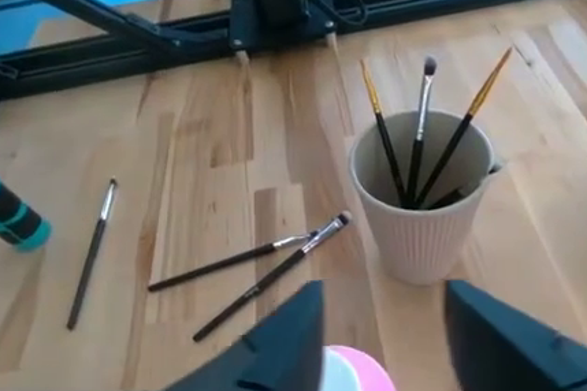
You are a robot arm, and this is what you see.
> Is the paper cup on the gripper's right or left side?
right
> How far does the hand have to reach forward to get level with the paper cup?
roughly 14.0 cm
